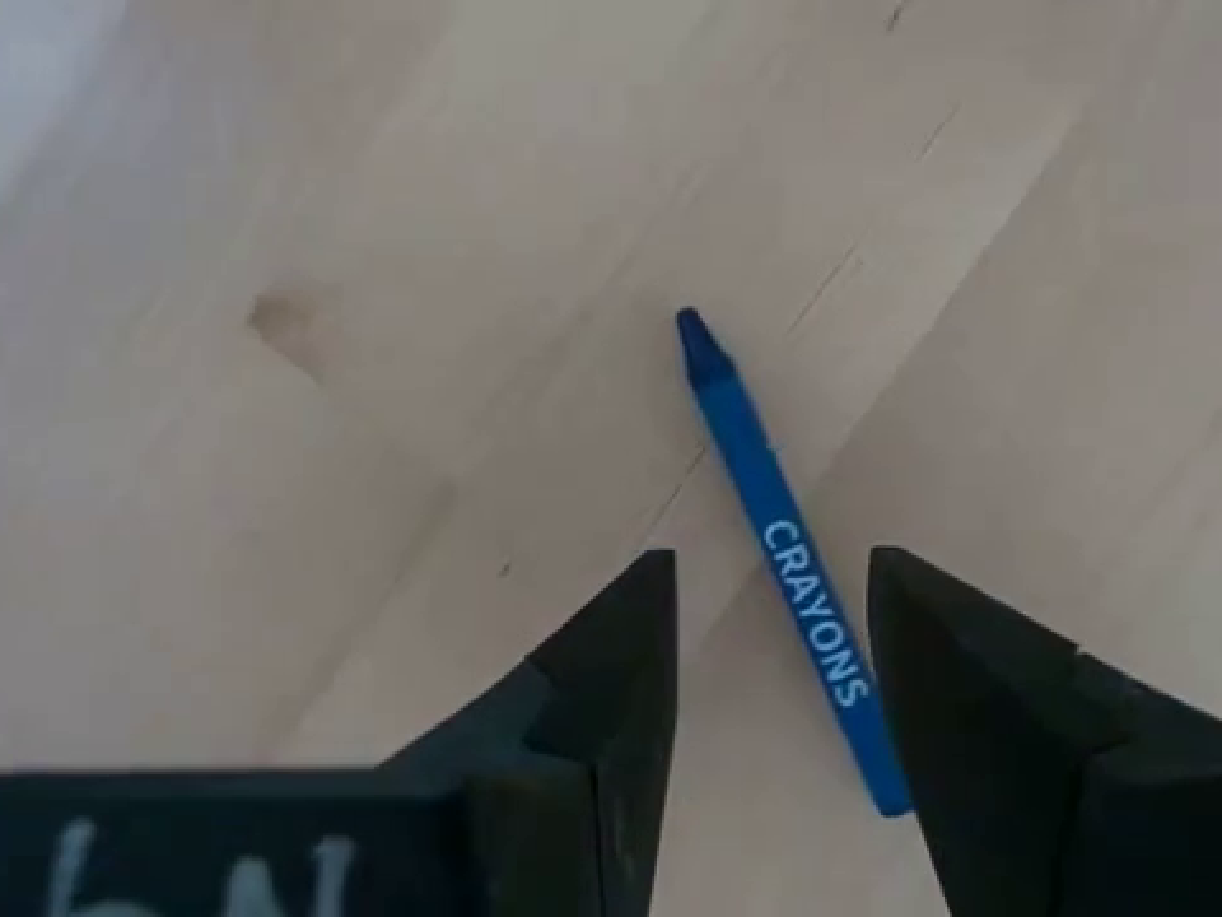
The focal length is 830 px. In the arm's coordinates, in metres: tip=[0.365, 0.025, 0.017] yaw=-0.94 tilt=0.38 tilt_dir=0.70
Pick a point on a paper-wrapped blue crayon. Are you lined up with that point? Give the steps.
Paper-wrapped blue crayon: at (782, 574)
Spot straight below the gripper: (767, 576)
Error right in the picture ≈ 0.003 m
Error up in the picture ≈ 0.000 m
Picture right, in the arm's axes = (cos(yaw), sin(yaw)) = (cos(-0.94), sin(-0.94)) = (0.590, -0.808)
Picture up, in the arm's axes = (-sin(yaw), cos(yaw)) = (0.808, 0.590)
Move = error right × picture right + error up × picture up = 0.003 × (0.590, -0.808) + 0.000 × (0.808, 0.590) = (0.002, -0.002) m
Goal = tip + move = (0.365, 0.025) + (0.002, -0.002) = (0.367, 0.023) m
Distance to move = √(0.002² + (-0.002)²) = 0.003 m
Lined up (within 0.02 m)? 0.003 < 0.02, so yes
